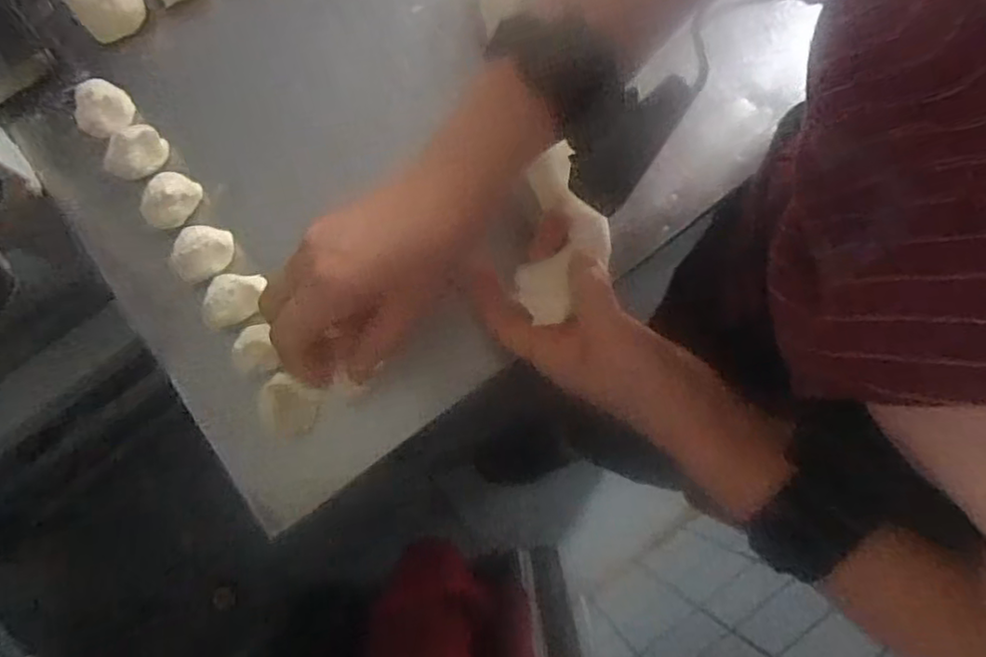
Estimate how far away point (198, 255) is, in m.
0.396
